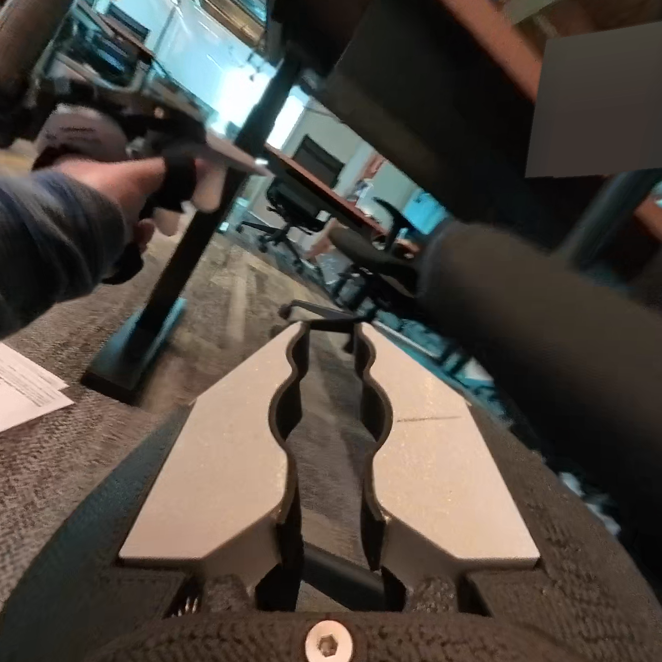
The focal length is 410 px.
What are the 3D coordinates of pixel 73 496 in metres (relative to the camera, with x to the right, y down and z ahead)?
(-0.294, 0.193, 0.456)

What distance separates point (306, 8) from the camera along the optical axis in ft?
2.060

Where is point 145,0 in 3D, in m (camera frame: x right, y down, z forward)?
(-1.940, -3.425, 4.635)

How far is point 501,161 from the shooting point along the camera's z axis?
57.0 cm

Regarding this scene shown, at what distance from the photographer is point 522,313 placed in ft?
0.608

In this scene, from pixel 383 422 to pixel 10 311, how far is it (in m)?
0.224

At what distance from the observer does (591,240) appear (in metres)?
0.436

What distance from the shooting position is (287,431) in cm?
10.3

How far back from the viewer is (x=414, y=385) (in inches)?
3.99

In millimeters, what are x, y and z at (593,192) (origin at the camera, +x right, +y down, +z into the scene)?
(361, -184, 576)

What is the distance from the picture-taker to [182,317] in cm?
112.5

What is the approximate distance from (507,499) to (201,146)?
31.8 cm

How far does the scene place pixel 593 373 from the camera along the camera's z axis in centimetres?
15.6

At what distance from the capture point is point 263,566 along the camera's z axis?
0.225 feet
